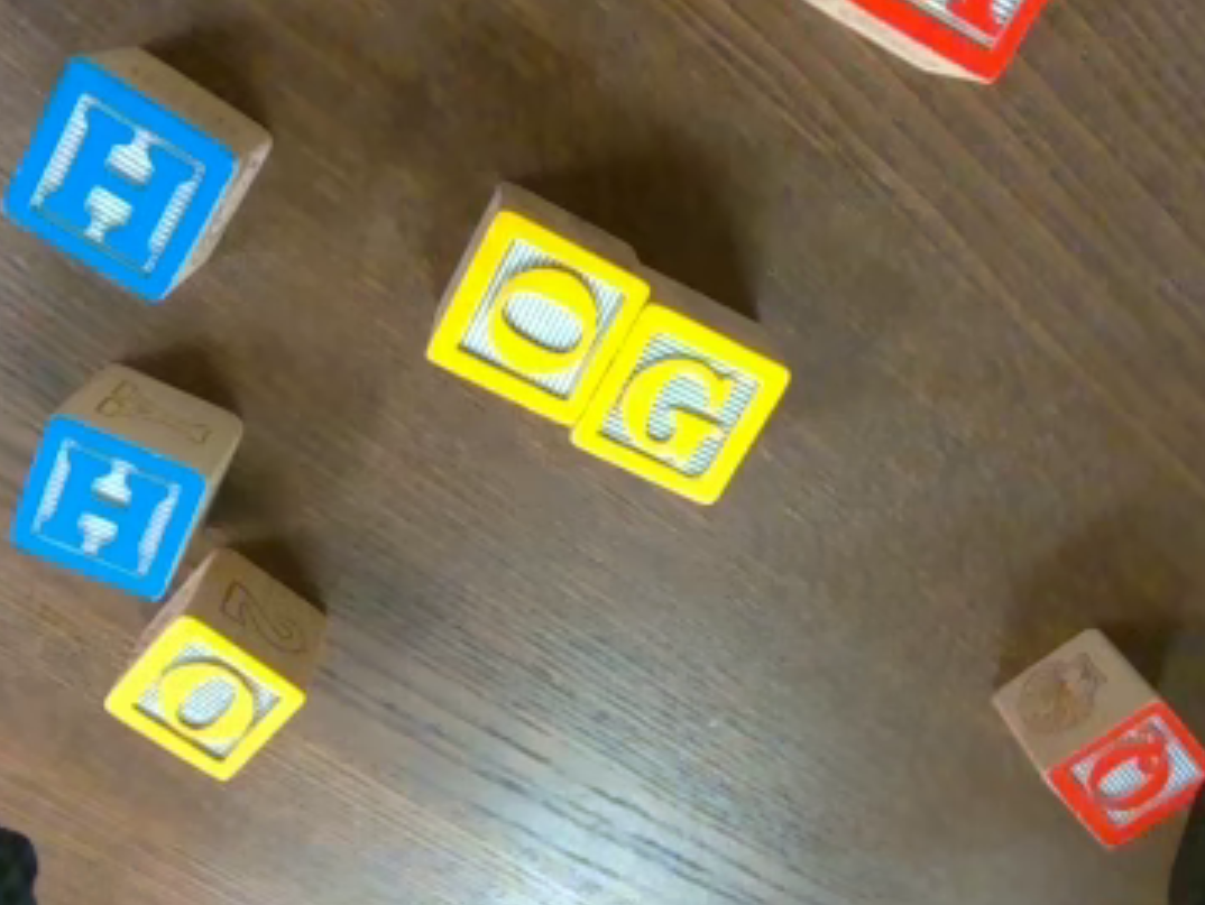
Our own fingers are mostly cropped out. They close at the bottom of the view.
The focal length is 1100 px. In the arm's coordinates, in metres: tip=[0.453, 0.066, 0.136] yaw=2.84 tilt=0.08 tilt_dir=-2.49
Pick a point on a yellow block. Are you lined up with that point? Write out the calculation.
Yellow block: pixel (684, 398)
Spot straight below the gripper: (537, 426)
Offset right in the image ≈ 0.027 m
Offset up in the image ≈ 0.005 m
Image right, in the arm's axes = (cos(yaw), sin(yaw)) = (cos(2.84), sin(2.84)) = (-0.955, 0.297)
Image up, in the arm's axes = (-sin(yaw), cos(yaw)) = (-0.297, -0.955)
Move = offset right × image right + offset up × image up = 0.027 × (-0.955, 0.297) + 0.005 × (-0.297, -0.955) = (-0.027, 0.003) m
Target = tip + move = (0.453, 0.066) + (-0.027, 0.003) = (0.426, 0.069) m
Length of the move = √((-0.027)² + 0.003²) = 0.027 m
Lined up (within 0.02 m)? 0.027 ≥ 0.02, so no
